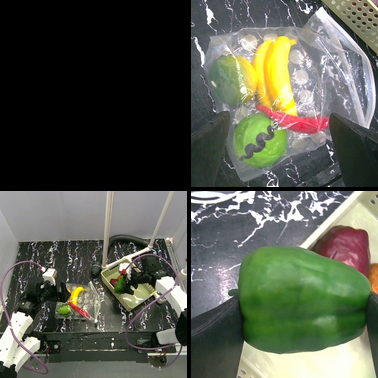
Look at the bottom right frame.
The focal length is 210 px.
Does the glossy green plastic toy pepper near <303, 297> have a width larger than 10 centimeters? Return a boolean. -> False
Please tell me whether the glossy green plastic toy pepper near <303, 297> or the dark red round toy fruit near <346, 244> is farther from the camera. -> The dark red round toy fruit.
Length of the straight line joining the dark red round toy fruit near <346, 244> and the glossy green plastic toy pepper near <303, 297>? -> Around 11.5 centimeters.
